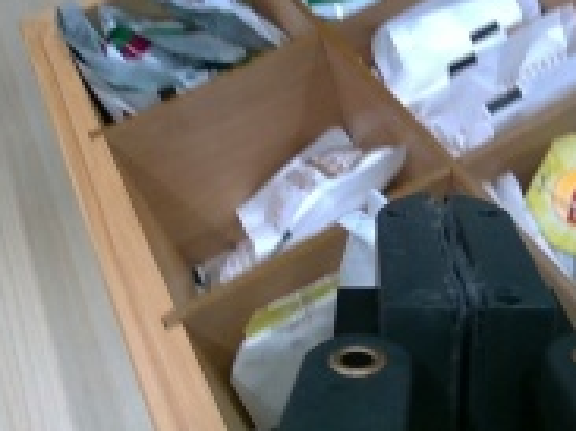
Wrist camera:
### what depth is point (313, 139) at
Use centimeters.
Point (313, 139) sits about 22.0 cm away.

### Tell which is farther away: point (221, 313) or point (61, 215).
Farther: point (61, 215)

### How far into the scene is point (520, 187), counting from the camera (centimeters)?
Approximately 16.0 cm.

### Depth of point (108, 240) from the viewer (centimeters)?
Approximately 16.7 cm.

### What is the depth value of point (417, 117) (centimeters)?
That's 16.3 cm.

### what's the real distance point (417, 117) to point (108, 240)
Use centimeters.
Estimated: 7.9 cm.

